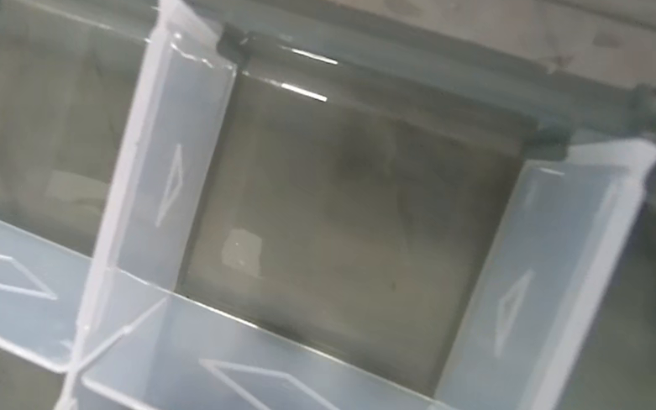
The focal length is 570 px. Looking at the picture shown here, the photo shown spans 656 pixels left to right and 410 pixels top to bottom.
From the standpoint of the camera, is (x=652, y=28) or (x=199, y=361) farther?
(x=652, y=28)

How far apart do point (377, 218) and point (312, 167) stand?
0.065 ft

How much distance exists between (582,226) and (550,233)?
13mm

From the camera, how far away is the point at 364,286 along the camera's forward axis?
0.15m

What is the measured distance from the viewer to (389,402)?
13.4 cm

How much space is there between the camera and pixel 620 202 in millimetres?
88

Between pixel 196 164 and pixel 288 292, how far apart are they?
0.04 m

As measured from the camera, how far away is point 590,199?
0.315 feet

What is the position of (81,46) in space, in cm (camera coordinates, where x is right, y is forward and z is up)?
(-6.7, 14.4, 4.0)

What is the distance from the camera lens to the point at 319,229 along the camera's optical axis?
14.5 cm

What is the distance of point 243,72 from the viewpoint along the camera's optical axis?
141mm

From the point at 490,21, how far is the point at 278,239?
6.9cm

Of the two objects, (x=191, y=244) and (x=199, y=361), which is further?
(x=191, y=244)

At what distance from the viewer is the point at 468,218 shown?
144mm

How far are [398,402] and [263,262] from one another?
0.04 meters

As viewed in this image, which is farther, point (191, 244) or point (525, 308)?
point (191, 244)

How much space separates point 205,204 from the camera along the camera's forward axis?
14.5 cm

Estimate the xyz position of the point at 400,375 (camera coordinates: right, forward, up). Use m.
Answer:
(0.017, 0.147, -0.041)

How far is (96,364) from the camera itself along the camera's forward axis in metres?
0.10

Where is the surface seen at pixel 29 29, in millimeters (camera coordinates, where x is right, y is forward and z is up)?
(-82, 144, 45)

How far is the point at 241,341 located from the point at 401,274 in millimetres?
43
